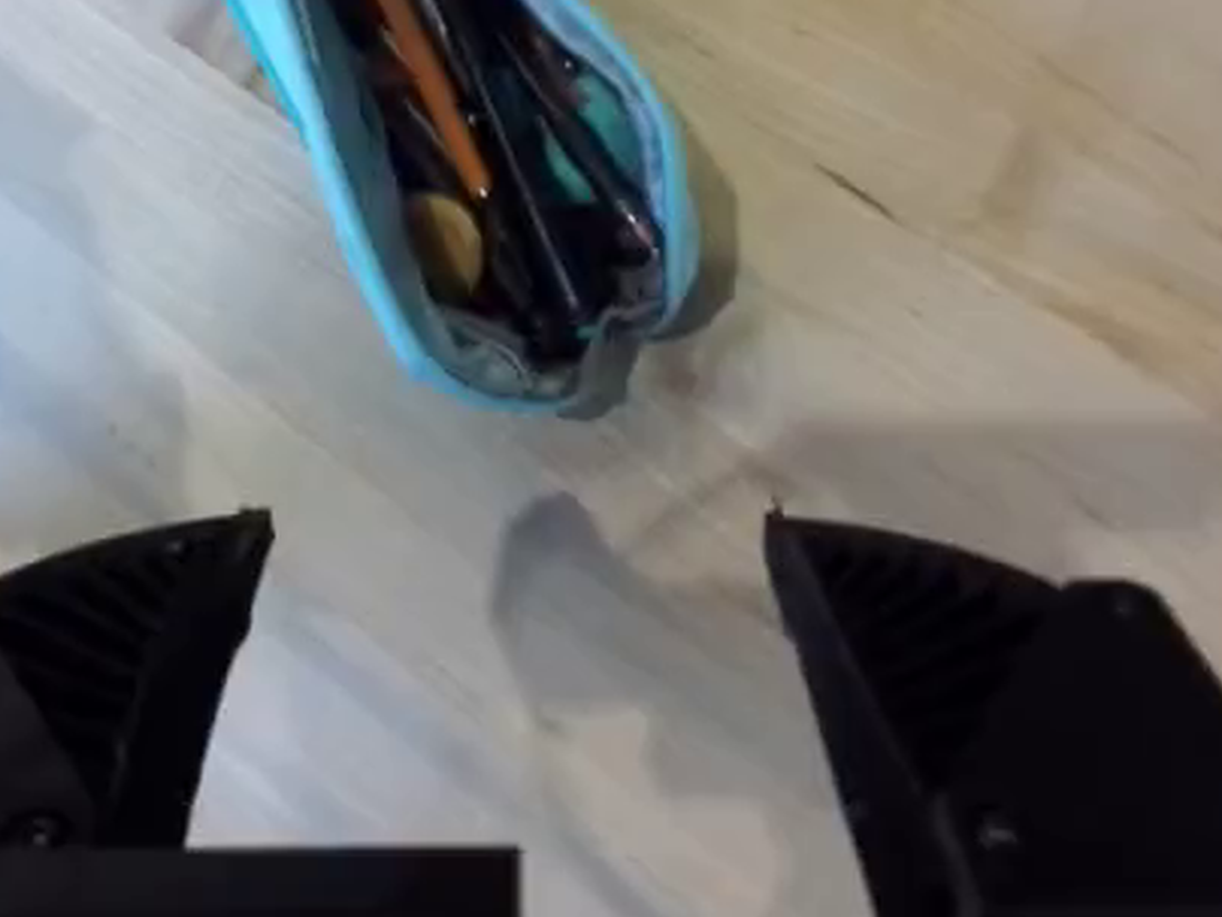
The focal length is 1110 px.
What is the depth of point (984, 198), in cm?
35.9
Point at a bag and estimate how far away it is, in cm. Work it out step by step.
Location: (282, 46)
Opposite edges: (324, 199), (633, 54)
Span in the image = √((633 - 324)² + (199 - 54)²) = 341 px
Real span ≈ 9.2 cm
Depth = focal length × real span / span in the image = 1110 × 9.2 / 341 = 29.9 cm
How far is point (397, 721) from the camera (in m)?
0.406
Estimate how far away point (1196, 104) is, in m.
0.345
